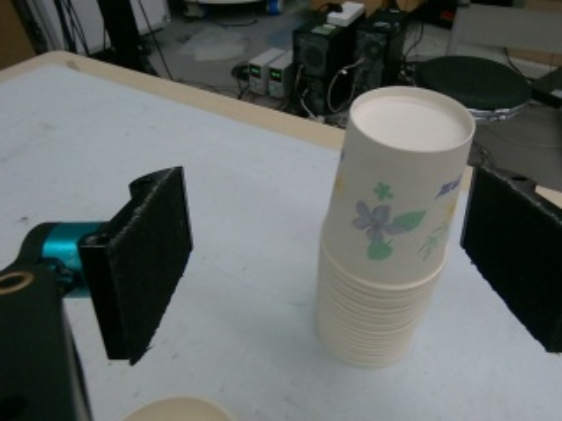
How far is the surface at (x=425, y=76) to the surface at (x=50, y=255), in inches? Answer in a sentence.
Measured in 3D, the distance from the surface at (x=425, y=76) to the surface at (x=50, y=255) is 44.4 inches.
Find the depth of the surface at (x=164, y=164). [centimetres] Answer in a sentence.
In this image, the depth of the surface at (x=164, y=164) is roughly 43.4 centimetres.
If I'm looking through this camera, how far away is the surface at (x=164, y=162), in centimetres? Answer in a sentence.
The range from the camera to the surface at (x=164, y=162) is 43.5 centimetres.
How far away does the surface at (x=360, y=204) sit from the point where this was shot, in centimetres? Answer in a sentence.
The distance from the camera to the surface at (x=360, y=204) is 17.1 centimetres.
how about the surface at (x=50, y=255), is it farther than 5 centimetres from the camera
yes
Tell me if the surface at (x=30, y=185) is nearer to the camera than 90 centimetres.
yes
